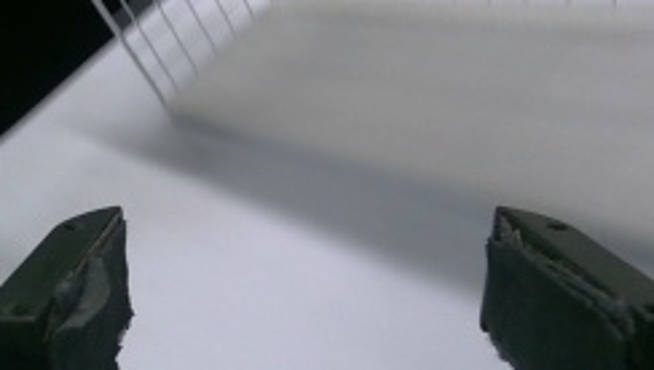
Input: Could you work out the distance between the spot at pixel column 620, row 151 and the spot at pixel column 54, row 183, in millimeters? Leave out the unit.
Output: 393
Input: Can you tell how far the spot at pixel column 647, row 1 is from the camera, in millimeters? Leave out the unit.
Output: 363
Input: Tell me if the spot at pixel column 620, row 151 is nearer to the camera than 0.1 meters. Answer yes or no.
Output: No.
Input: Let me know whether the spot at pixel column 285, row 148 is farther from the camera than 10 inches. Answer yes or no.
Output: Yes.
